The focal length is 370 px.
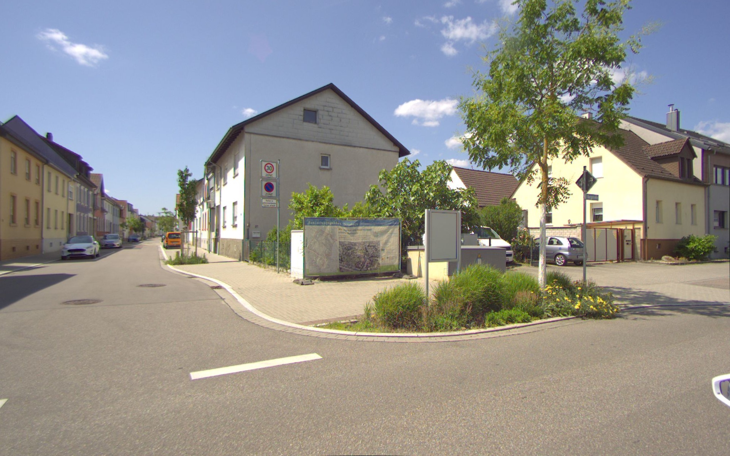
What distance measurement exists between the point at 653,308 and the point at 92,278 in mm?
16232

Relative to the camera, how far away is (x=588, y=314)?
767 centimetres

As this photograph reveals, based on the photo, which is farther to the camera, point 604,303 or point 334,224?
point 334,224

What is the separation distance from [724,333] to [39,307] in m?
12.5

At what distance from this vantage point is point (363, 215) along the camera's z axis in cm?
1495

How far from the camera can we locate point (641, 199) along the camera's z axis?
76.2 ft

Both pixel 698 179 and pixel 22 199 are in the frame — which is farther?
pixel 698 179

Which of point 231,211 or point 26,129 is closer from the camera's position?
point 231,211

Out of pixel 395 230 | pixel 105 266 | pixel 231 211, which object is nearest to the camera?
pixel 395 230

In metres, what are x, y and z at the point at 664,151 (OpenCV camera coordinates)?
(20.63, -5.32, 26.02)

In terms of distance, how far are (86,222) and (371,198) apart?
156 ft

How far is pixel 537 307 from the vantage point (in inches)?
301

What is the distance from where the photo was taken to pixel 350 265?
12.3 metres

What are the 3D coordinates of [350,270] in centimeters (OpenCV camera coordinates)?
(-57, 125, 1224)

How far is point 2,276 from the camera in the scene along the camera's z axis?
1332 centimetres

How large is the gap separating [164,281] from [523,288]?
10806 millimetres

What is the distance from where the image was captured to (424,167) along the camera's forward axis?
51.3 ft

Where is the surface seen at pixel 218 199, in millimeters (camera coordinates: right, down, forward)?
(-11396, -2286, 28580)

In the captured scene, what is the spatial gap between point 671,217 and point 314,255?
26.6 meters

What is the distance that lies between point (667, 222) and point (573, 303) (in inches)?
937

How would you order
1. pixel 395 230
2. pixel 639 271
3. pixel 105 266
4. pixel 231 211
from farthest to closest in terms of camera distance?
pixel 231 211
pixel 105 266
pixel 639 271
pixel 395 230

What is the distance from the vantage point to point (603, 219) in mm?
22445

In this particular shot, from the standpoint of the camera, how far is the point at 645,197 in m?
23.5
